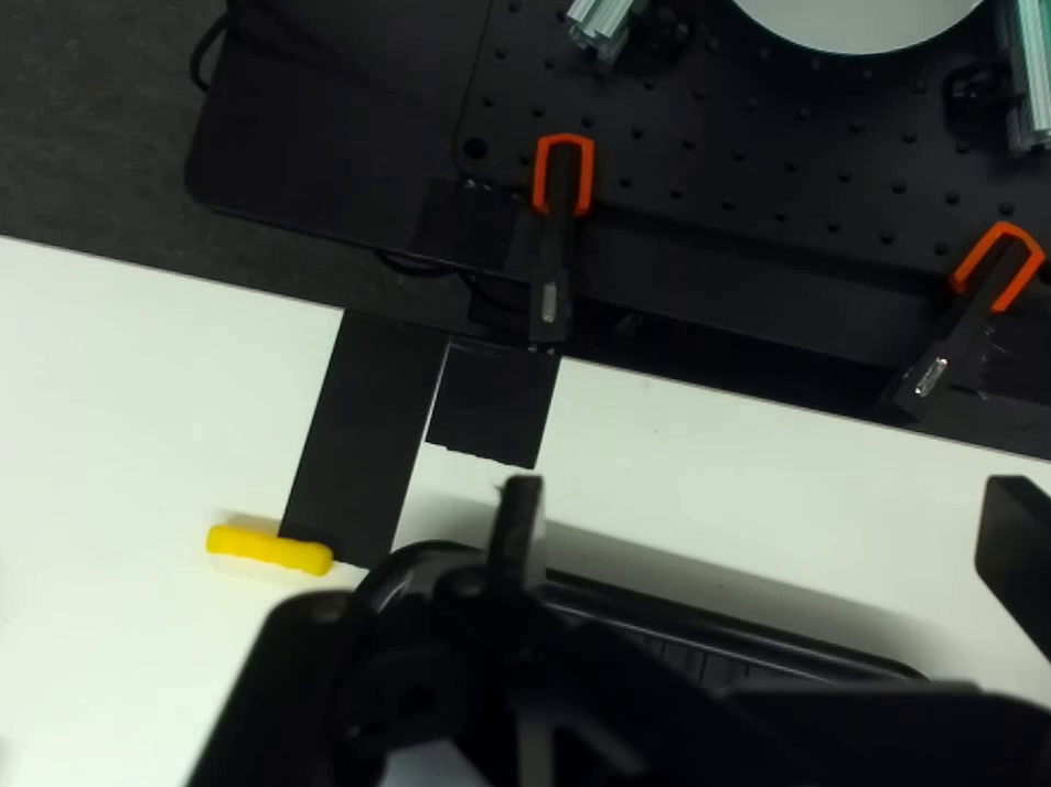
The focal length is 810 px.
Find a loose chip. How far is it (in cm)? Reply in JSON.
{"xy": [268, 550], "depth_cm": 35.8}
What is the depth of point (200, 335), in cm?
37.8
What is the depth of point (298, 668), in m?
0.10
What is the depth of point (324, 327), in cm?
37.5
